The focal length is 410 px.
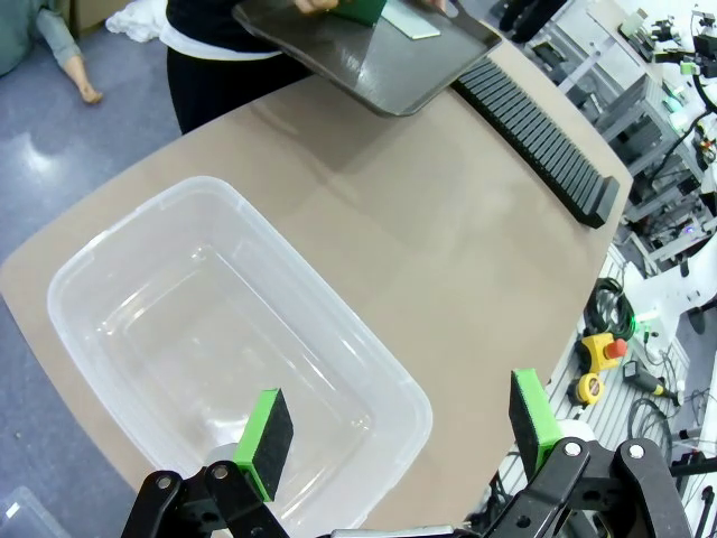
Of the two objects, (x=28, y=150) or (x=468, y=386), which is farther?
(x=28, y=150)

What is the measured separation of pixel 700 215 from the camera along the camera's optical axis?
2.122 metres

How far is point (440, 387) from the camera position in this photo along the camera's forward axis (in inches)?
19.11

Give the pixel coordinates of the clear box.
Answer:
(225, 325)

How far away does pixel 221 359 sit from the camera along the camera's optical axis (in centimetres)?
40.5

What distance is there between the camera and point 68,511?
909 mm

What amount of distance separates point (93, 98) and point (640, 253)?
3.413 m

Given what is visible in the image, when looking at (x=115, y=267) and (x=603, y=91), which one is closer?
(x=115, y=267)

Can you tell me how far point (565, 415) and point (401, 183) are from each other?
21.94 inches

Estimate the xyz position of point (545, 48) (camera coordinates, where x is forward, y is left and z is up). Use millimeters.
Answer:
(2811, -1577, 1911)

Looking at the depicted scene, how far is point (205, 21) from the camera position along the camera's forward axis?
1.578 feet

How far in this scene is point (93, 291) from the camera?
33.7 centimetres

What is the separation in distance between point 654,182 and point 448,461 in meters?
2.799

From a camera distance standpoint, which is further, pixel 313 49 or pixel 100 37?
pixel 100 37

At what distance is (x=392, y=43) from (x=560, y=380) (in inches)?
27.30

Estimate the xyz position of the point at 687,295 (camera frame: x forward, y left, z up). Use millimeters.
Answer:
(730, -771, -47)

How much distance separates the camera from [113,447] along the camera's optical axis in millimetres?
329

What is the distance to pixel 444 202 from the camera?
60.1 centimetres
